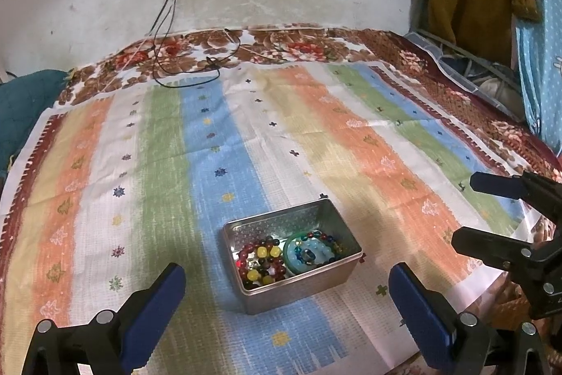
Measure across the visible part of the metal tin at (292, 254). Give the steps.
True size: about 10.9 cm
Edge pixels: (279, 210), (306, 296)
Apparent size = sqrt((306 - 279)^2 + (296 - 210)^2) = 90 px
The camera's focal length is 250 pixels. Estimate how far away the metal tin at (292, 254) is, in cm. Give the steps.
Depth = focal length * true size / apparent size = 250 * 10.9 / 90 = 30.3 cm
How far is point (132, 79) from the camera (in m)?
0.663
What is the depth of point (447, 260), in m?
0.331
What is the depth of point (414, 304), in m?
0.083
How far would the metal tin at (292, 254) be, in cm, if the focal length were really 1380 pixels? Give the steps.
Depth = focal length * true size / apparent size = 1380 * 10.9 / 90 = 167.1 cm
